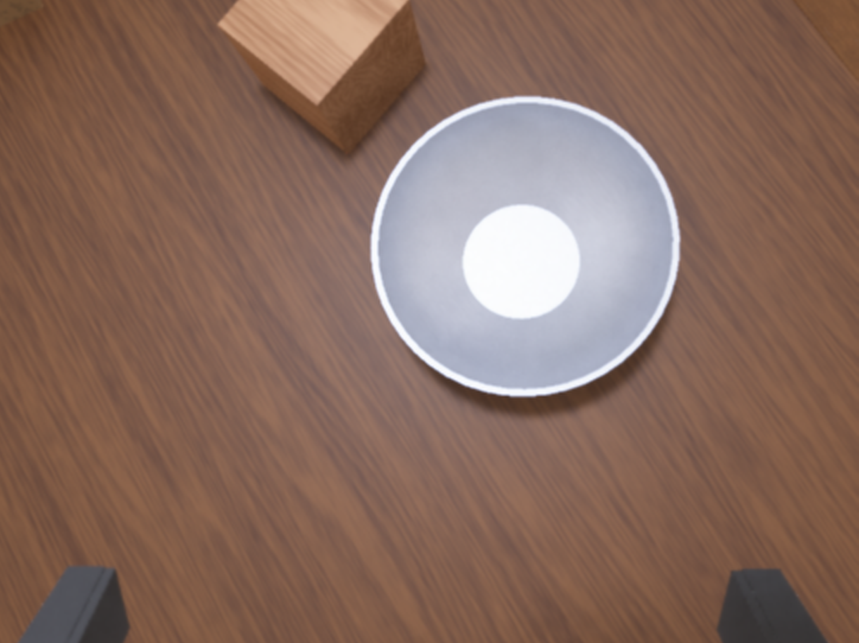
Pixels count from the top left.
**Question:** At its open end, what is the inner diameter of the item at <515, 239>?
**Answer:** around 12.1 centimeters

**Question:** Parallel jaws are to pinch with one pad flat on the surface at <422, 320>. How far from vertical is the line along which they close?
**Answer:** around 49 degrees

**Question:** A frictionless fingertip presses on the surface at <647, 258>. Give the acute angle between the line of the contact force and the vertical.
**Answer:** around 50 degrees

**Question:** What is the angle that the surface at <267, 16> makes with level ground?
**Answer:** around 0 degrees

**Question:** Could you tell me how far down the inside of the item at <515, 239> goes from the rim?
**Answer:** around 3.6 centimeters

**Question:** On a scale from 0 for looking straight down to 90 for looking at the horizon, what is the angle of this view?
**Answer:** around 10 degrees

